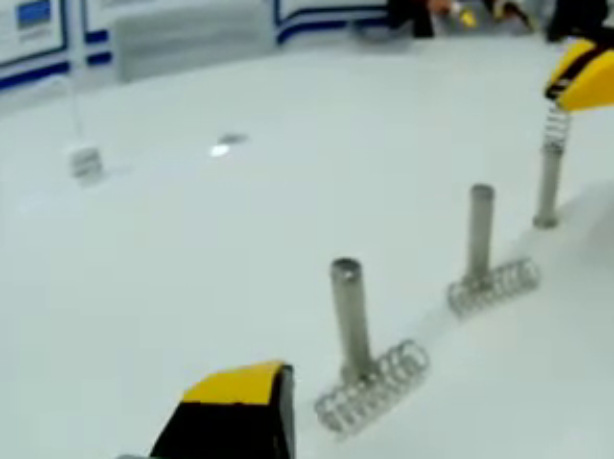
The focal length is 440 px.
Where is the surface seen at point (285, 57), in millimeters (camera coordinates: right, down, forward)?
(-70, -411, 1033)

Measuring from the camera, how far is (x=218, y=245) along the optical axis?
0.970ft

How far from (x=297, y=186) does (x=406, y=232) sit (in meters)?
0.115

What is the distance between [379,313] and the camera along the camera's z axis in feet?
0.726

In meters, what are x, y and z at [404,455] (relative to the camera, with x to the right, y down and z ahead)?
(0.029, 0.086, 0.149)

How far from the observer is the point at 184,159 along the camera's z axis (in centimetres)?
44.6

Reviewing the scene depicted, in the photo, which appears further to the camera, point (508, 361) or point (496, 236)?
point (496, 236)

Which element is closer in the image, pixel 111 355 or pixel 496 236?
pixel 111 355

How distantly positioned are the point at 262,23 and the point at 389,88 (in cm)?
56.2

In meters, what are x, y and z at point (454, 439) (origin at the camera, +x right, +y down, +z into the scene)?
(0.049, 0.082, 0.151)

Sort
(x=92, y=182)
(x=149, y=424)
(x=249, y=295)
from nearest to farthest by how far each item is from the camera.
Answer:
(x=149, y=424), (x=249, y=295), (x=92, y=182)

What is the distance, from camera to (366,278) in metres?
0.249

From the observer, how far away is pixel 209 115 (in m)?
0.590

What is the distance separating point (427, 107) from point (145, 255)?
1.335ft

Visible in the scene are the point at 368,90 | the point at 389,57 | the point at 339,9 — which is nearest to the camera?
the point at 368,90

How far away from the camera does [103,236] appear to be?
12.50 inches

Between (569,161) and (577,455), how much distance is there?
30.9 cm

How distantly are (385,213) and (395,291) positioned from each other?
87mm

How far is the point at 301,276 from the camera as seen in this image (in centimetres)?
25.7

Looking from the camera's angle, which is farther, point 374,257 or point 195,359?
point 374,257

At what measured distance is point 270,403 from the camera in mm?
97

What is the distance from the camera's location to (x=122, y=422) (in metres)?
0.175

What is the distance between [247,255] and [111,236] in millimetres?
119
